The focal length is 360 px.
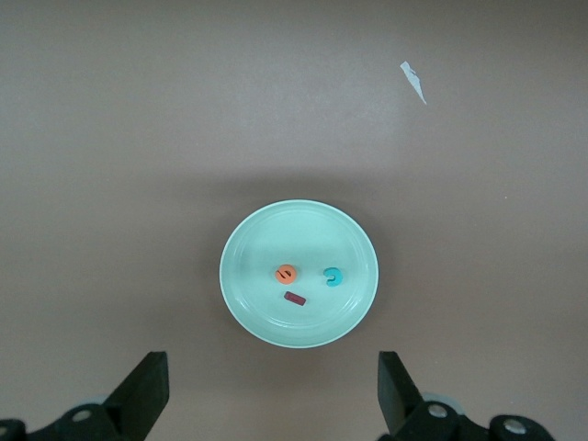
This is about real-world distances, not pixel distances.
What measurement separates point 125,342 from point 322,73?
0.44 m

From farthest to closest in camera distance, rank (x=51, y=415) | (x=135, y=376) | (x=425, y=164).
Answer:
(x=51, y=415), (x=425, y=164), (x=135, y=376)

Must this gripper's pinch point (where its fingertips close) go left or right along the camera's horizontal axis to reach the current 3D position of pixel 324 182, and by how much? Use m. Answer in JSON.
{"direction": "right", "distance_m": 0.045}

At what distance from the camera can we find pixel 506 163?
1.429 feet

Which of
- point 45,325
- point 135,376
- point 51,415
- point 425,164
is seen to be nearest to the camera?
point 135,376

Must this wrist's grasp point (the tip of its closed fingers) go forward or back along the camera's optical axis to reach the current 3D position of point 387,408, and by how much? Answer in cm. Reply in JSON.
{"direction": "back", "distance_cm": 3.0}

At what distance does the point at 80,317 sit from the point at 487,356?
1.873 feet

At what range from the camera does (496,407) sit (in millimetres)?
518

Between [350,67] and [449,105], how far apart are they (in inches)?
4.97

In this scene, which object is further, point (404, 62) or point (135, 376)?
point (404, 62)

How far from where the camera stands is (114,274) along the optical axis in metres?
0.47

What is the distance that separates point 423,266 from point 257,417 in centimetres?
32.6

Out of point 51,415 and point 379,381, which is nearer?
point 379,381

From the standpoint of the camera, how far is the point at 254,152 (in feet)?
1.43

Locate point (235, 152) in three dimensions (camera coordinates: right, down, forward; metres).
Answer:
(-0.075, -0.087, 0.435)

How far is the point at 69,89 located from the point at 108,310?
0.29 metres

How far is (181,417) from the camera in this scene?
0.53m

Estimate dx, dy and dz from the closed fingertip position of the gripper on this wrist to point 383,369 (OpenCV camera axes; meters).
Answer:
(0.044, -0.005, -0.025)

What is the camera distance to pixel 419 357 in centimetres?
49.9

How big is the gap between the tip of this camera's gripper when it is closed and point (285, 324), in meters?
0.32

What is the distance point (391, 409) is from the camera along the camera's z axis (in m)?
0.13

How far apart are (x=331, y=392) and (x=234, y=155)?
14.15 inches

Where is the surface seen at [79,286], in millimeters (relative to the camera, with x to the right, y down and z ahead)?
(-294, 83, 477)

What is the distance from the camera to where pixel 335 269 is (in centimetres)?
46.0

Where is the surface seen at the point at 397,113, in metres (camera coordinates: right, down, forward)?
(0.120, -0.132, 0.423)

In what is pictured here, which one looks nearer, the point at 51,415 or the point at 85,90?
the point at 85,90

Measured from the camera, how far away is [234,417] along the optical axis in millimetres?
524
